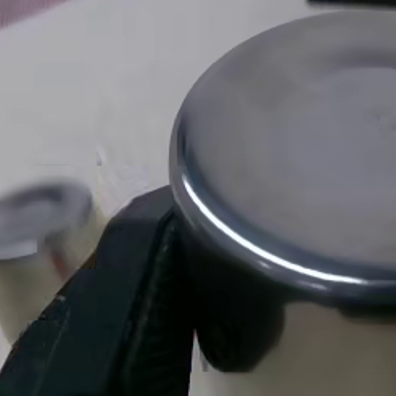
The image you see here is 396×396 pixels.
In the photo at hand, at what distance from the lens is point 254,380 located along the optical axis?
76mm

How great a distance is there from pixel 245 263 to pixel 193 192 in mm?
10

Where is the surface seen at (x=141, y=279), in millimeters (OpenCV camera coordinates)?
(-6, 8, 70)

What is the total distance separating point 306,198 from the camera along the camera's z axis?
0.220 ft

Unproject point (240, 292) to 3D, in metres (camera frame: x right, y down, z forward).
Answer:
(0.005, 0.010, 0.067)

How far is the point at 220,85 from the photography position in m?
0.08

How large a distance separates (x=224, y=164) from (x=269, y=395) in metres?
0.03

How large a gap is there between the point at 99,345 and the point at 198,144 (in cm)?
2.5

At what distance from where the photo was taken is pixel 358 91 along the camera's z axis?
0.08 metres

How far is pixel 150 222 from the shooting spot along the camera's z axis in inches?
3.09

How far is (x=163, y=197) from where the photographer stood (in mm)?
84

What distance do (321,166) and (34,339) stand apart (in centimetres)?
3.4

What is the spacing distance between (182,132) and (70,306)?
0.02 m

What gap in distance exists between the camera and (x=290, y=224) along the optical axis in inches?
2.55

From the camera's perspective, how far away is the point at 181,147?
0.07 m

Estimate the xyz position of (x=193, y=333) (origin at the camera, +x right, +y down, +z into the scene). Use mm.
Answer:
(0, 17, 84)

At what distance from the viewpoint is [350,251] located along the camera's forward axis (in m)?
0.06
